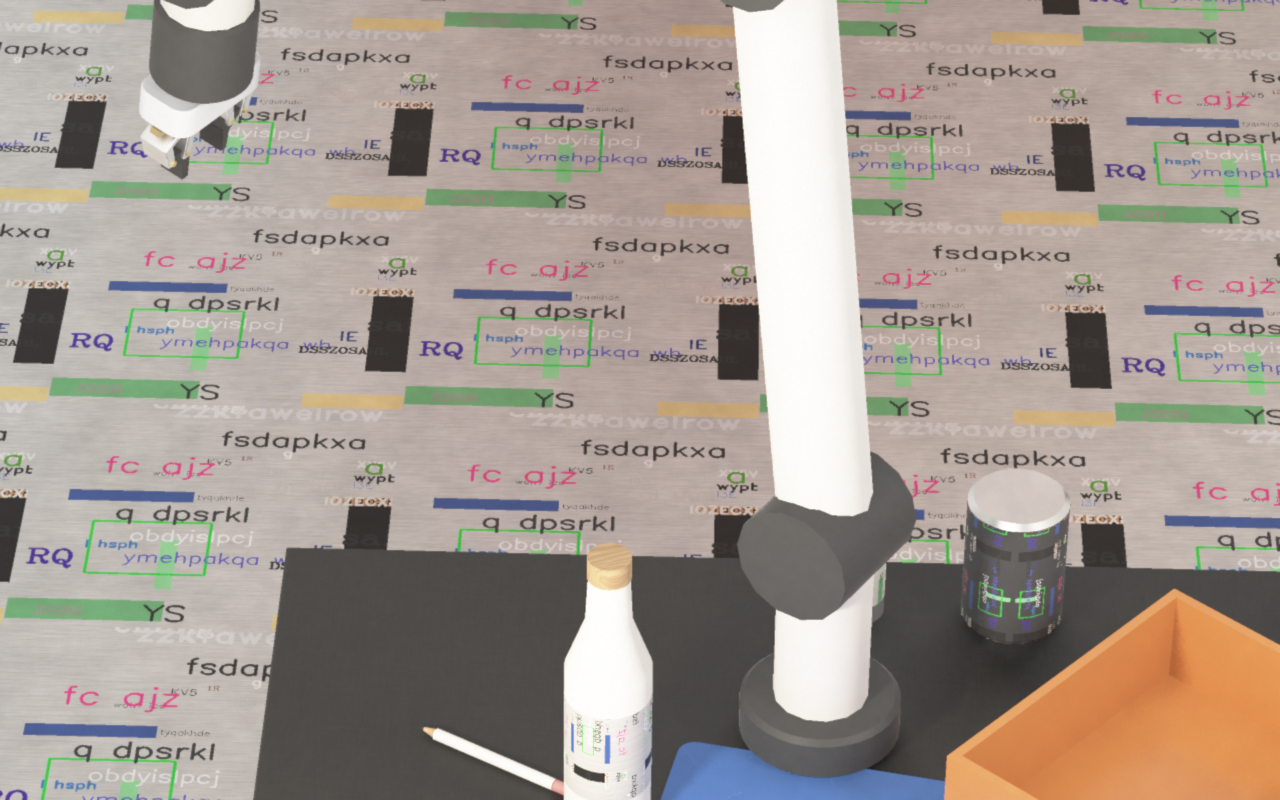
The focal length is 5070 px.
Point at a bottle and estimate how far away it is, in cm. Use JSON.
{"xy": [608, 690], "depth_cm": 341.6}
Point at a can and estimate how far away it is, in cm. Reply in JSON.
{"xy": [1015, 556], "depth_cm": 363.1}
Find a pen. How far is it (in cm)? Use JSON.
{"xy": [496, 759], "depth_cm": 356.1}
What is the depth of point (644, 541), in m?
4.758
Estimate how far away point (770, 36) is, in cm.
325.1
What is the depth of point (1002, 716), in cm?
349.8
